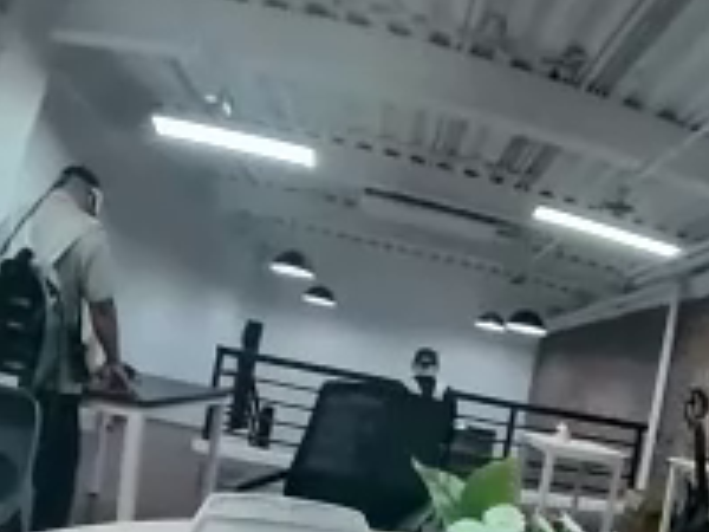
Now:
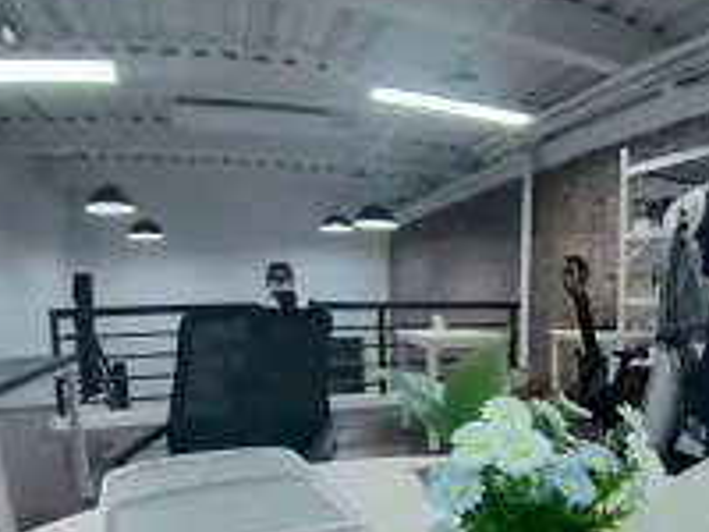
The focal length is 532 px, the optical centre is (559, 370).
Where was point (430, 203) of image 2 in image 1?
[580, 317]
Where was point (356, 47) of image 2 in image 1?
[528, 168]
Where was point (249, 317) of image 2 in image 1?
[388, 392]
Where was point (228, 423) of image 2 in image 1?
[346, 481]
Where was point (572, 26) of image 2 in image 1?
out of view
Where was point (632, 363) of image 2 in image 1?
out of view
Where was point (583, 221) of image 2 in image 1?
out of view
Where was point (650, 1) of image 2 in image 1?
out of view
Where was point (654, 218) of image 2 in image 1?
out of view
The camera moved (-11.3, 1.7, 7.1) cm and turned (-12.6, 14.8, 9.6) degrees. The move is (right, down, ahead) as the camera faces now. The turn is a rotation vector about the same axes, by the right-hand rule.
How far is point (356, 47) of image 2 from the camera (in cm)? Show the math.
Same point in image 1: (528, 168)
Lens distortion: too large to triangulate
Depth by eye ≈ 362.0 cm
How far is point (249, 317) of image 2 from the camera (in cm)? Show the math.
Same point in image 1: (388, 392)
Lens distortion: too large to triangulate
Depth by eye ≈ 144.3 cm
